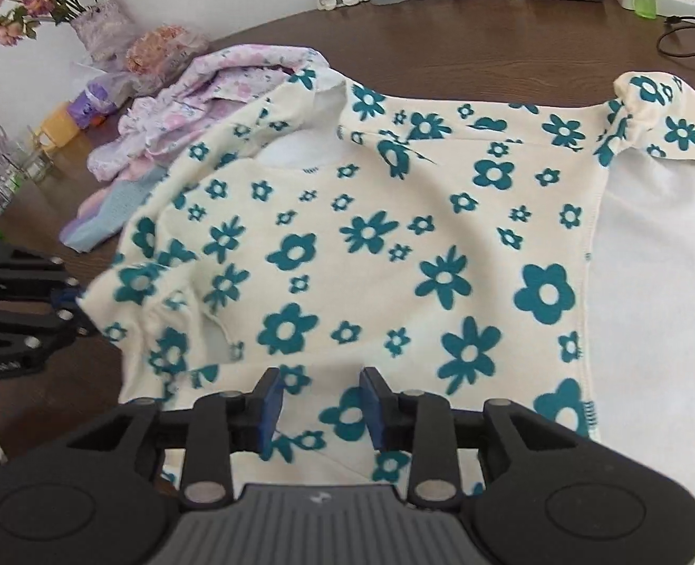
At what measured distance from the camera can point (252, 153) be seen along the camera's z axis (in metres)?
0.296

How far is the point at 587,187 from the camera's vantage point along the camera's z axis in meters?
0.182

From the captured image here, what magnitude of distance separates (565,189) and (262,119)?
228 mm

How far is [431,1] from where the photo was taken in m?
0.457

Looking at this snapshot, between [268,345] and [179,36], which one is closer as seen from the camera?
[268,345]

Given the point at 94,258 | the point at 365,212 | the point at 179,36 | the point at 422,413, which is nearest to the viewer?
the point at 422,413

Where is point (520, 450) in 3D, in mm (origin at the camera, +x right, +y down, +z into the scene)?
(33, 32, 65)

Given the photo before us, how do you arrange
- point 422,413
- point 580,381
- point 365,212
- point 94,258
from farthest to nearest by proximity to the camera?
1. point 94,258
2. point 365,212
3. point 580,381
4. point 422,413

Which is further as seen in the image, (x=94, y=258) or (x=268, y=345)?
(x=94, y=258)

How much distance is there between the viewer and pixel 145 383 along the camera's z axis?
7.04 inches

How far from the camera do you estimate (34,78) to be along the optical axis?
3.249 ft

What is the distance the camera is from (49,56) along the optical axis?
0.881 metres

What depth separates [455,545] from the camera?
0.140ft

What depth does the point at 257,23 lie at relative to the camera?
661 millimetres

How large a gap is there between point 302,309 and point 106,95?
695 millimetres

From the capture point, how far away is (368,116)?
0.879 feet

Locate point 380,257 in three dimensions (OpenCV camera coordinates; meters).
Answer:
(0.017, -0.013, 0.208)

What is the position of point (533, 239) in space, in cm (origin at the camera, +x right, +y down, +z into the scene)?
(9.3, -2.1, 18.1)

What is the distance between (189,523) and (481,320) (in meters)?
0.147

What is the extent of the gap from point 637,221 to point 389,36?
14.43 inches

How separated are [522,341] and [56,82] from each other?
156.8cm

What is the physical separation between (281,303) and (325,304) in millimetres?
25

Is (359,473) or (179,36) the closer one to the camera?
(359,473)
